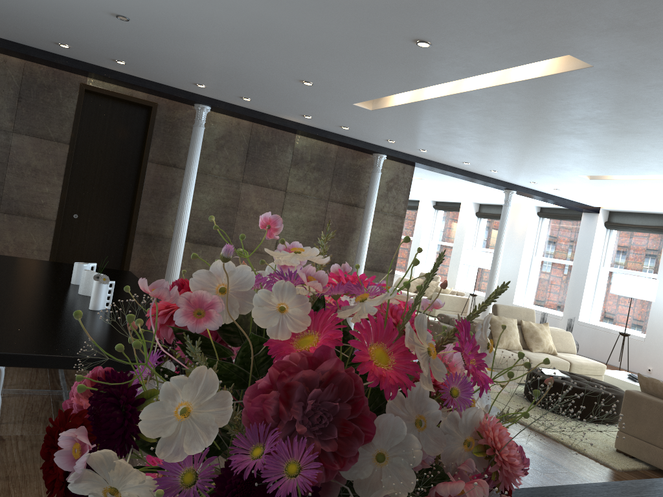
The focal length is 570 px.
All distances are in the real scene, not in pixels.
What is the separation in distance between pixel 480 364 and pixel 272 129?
27.4 ft

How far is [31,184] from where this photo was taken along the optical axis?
723 centimetres

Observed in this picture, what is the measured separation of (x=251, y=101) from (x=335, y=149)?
79.9 inches

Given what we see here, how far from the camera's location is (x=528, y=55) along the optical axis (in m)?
4.12

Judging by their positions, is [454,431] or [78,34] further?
[78,34]

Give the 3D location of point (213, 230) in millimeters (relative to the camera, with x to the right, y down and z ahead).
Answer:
(-1725, -260, 8382)

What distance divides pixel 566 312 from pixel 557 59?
342 inches

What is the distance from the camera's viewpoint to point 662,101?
4.56 meters

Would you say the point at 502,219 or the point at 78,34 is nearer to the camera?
the point at 78,34

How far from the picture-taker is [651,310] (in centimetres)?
1041

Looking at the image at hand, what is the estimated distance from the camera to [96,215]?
7.84 metres

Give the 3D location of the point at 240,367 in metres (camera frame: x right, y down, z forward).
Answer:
(-0.08, 0.11, 0.53)

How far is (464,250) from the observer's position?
1508cm

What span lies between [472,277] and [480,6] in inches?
476

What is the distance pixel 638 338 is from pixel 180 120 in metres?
8.84

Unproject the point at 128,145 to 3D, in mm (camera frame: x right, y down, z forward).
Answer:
(-2806, -1419, 7939)

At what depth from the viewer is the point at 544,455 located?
475 cm

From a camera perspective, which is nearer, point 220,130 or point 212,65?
point 212,65

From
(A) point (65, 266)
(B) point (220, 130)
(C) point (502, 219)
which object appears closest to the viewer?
(A) point (65, 266)

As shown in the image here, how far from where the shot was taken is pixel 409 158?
9.34m

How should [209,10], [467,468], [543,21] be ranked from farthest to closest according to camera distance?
[209,10]
[543,21]
[467,468]

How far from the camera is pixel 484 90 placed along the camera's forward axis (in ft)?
16.9

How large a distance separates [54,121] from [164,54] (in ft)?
7.38
